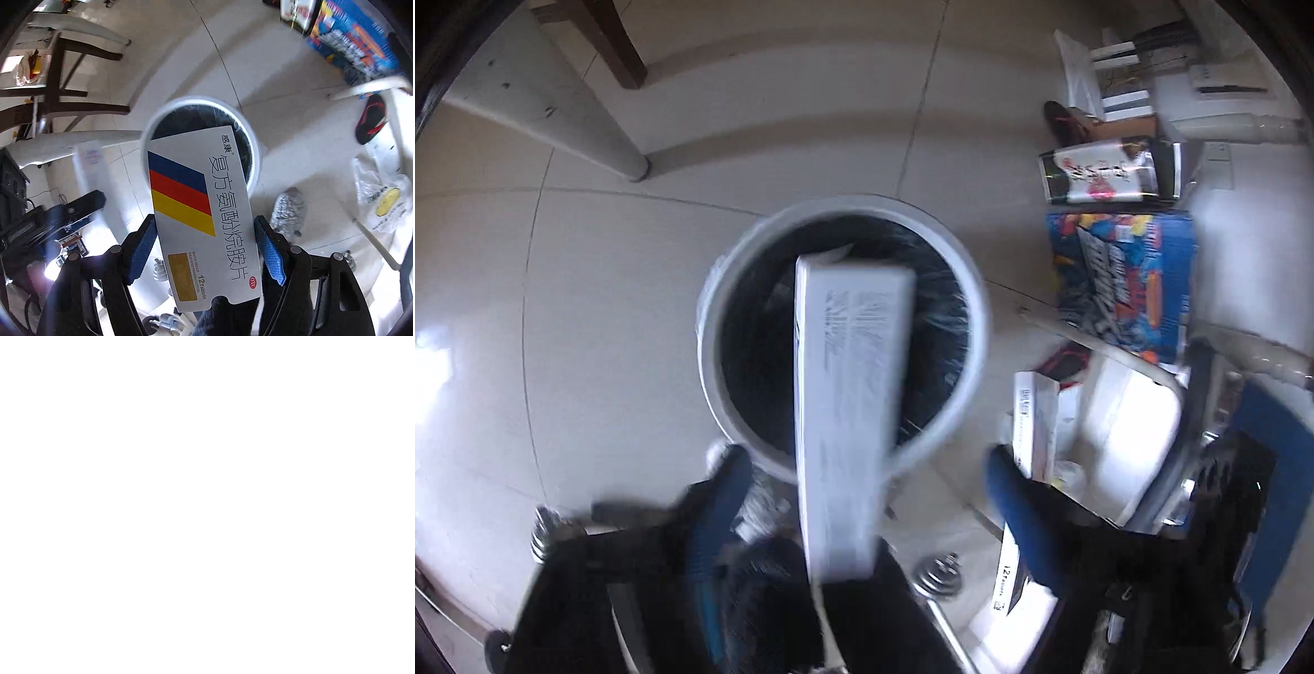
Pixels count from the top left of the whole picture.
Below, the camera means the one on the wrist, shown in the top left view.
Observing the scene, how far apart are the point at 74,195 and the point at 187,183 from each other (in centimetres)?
141.9

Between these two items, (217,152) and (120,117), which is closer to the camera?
(217,152)

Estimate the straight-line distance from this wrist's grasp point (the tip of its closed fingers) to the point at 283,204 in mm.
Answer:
396

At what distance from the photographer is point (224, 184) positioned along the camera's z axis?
119 millimetres

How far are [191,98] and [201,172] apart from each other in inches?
7.03

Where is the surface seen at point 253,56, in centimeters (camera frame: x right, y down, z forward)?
(16.1, -39.4, 40.1)

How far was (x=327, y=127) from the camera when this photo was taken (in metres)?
0.369

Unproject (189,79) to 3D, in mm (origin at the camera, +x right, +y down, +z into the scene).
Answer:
(-57, -345, 495)

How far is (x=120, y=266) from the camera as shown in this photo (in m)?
0.064

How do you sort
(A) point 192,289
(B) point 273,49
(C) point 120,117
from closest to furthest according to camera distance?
(A) point 192,289
(B) point 273,49
(C) point 120,117

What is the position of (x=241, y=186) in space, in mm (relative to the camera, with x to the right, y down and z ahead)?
(28, 8, 119)

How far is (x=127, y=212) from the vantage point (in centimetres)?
73.9

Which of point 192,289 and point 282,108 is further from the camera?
point 282,108

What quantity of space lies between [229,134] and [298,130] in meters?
0.398

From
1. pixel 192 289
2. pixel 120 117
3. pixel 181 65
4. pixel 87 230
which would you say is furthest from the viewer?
pixel 87 230

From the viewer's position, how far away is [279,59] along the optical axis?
14.74 inches

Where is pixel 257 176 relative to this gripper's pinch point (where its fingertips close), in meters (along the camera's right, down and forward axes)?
(0.079, -0.035, 0.106)

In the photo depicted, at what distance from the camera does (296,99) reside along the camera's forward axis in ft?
1.280

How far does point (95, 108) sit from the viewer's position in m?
0.470

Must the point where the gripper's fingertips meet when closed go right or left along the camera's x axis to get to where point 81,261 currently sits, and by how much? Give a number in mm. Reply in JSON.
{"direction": "left", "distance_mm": 74}

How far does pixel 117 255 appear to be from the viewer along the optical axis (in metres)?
0.068

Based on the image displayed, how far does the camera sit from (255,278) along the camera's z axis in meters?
0.104

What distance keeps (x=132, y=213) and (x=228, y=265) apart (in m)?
0.739

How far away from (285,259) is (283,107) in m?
0.469

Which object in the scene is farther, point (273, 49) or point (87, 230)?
point (87, 230)

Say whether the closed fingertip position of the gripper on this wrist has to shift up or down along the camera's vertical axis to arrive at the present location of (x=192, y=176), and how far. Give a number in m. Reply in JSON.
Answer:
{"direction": "up", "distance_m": 0.037}

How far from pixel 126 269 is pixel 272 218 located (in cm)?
46.4
